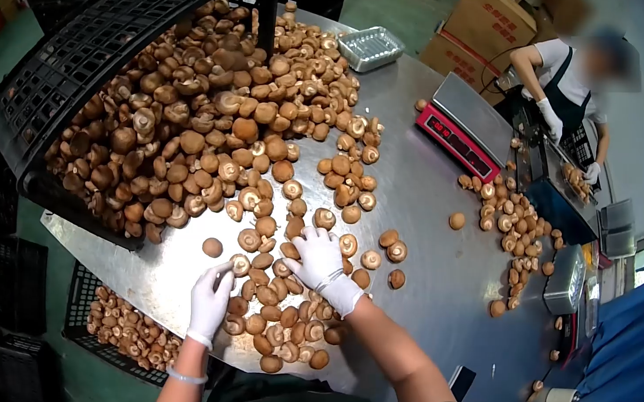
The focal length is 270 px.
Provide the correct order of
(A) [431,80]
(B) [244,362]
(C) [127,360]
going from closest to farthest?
(B) [244,362] < (C) [127,360] < (A) [431,80]

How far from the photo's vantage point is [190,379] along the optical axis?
317mm

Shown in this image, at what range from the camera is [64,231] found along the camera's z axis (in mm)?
436

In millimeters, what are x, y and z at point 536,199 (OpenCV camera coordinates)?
(808, -10, 780)

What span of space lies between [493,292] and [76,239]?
1.114 meters

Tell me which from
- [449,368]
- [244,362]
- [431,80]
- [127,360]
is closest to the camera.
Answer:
[244,362]

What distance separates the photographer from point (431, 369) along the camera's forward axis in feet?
1.035

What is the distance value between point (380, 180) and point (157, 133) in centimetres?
52.3

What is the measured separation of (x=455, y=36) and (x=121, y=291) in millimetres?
2327

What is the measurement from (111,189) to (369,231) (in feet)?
1.837

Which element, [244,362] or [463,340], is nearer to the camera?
[244,362]

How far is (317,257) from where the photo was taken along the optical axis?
46.8 centimetres

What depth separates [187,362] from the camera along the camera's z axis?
0.322 metres

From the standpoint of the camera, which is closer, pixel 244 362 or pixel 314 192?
pixel 244 362

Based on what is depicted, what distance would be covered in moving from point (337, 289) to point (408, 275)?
234 millimetres

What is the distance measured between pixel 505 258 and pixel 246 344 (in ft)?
2.530

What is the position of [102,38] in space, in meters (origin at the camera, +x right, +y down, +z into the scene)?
(-0.305, -0.241, 0.236)

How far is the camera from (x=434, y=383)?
29.5cm

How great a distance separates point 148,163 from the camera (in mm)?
445

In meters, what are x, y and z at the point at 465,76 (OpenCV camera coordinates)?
(1.235, -1.044, 1.874)

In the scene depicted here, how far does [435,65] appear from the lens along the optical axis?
6.233 feet

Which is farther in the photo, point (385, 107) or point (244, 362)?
point (385, 107)

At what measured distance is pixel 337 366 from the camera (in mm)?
488
